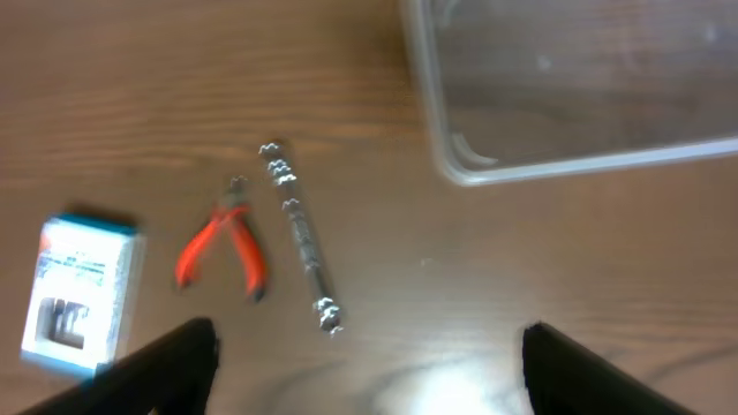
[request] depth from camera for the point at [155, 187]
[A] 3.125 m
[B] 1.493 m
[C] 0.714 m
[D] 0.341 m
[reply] D
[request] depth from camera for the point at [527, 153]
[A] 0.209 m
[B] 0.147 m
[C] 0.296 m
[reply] C
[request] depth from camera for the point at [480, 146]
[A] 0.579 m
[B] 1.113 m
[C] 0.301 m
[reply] C
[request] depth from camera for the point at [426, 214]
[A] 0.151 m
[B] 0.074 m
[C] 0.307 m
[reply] C
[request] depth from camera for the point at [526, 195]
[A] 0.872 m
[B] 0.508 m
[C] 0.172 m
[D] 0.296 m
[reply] D
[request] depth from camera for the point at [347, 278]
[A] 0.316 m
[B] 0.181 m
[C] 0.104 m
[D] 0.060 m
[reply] A
